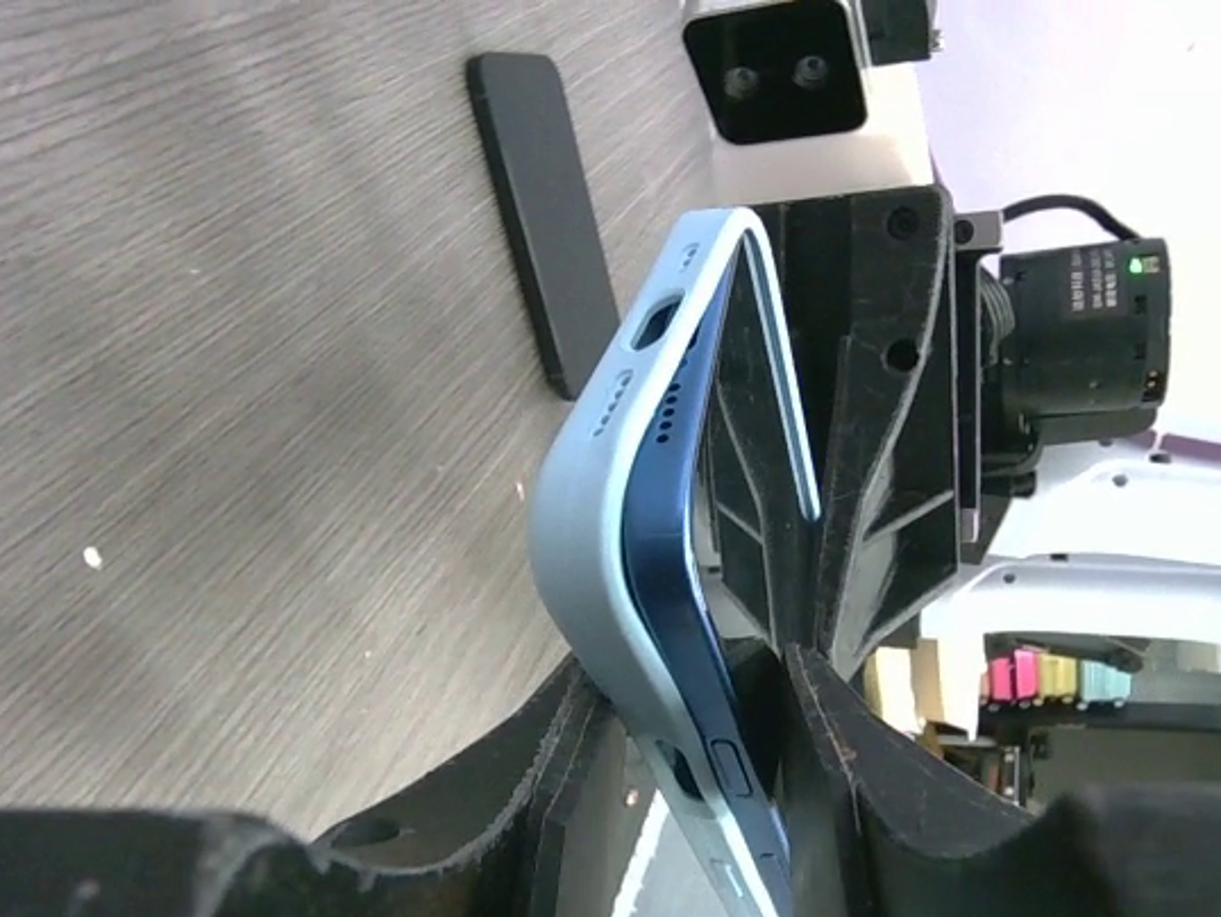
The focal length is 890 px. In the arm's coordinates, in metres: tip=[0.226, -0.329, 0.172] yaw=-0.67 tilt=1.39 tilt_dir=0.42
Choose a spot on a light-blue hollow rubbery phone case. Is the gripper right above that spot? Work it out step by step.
Light-blue hollow rubbery phone case: pixel (577, 498)
Where the gripper would land: (74, 673)
Gap right in the image ≈ -0.057 m (measured in the arm's xy plane; from this camera angle, the point appears right of the landing spot)
Gap up in the image ≈ 0.014 m
Image right, in the arm's axes = (cos(yaw), sin(yaw)) = (cos(-0.67), sin(-0.67)) = (0.784, -0.621)
Image up, in the arm's axes = (-sin(yaw), cos(yaw)) = (0.621, 0.784)
Move = gap right × image right + gap up × image up = -0.057 × (0.784, -0.621) + 0.014 × (0.621, 0.784) = (-0.036, 0.046) m
New position = tip + move = (0.226, -0.329) + (-0.036, 0.046) = (0.190, -0.283) m
Distance to move = √((-0.036)² + 0.046²) = 0.058 m
Lined up (within 0.02 m)? 0.058 ≥ 0.02, so no
